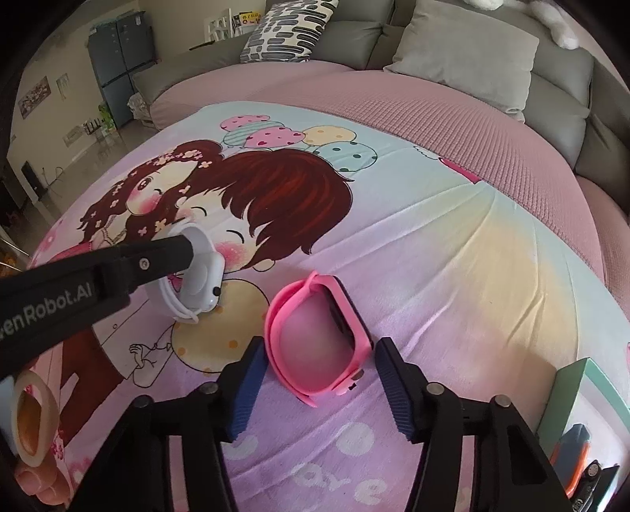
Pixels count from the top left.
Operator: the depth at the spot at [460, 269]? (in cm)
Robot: approx. 13.9cm
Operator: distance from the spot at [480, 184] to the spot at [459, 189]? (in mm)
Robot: approx. 39mm
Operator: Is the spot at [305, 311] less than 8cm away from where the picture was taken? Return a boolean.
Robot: false
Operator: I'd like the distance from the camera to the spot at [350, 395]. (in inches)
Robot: approx. 4.3in
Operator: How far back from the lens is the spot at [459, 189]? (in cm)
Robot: approx. 18.1cm
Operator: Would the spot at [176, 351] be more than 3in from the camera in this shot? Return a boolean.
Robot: true
